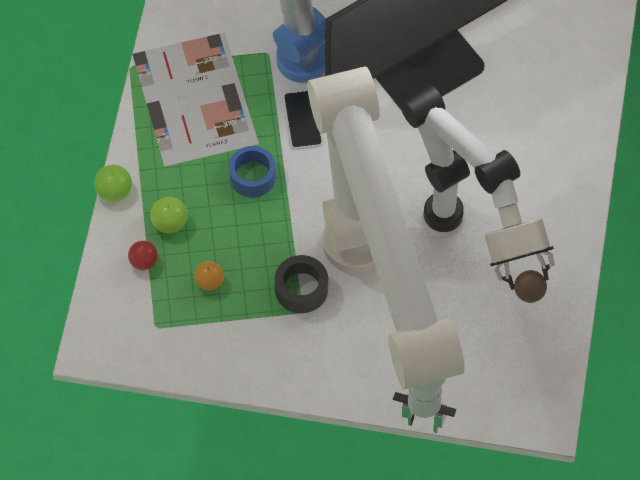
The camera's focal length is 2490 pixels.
(1) need width of the roll of tape @ (247, 157)
Solution: 10 cm.
